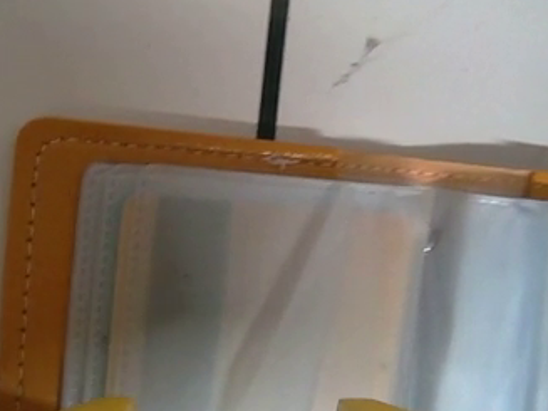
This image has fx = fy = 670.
Question: How far are the spot at pixel (x=409, y=294) and the spot at pixel (x=508, y=311) from each other, in cm?
Answer: 2.4 cm

Question: How far are the spot at pixel (x=392, y=215) and the spot at pixel (x=501, y=410) from each other, in cm?
Answer: 4.9 cm

Question: How far are the spot at pixel (x=124, y=26) and the spot at pixel (x=537, y=59) from each other, in cm?
Answer: 9.0 cm

Question: Work out how far the spot at pixel (x=392, y=215) is from the camera's viewpoint. Give it in cm.
Answer: 12.8 cm

Question: Range to the spot at pixel (x=124, y=26), in cm?
Answer: 11.1 cm

